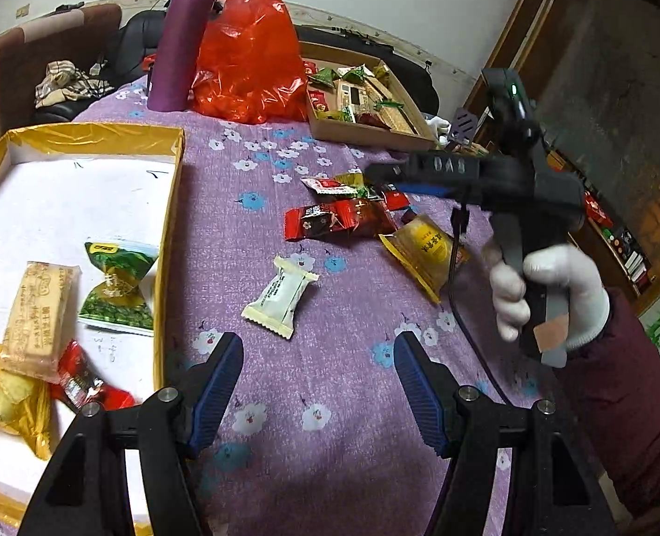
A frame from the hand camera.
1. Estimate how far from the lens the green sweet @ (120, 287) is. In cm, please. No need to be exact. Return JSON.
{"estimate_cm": 13}
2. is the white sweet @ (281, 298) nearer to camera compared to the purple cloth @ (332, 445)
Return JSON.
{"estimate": false}
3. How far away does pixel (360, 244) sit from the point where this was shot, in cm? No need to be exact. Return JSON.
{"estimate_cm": 27}
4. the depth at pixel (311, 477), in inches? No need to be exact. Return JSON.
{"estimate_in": 5}
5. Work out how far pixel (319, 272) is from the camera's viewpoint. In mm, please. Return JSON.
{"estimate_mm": 233}
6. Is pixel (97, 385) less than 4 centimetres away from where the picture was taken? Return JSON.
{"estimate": false}
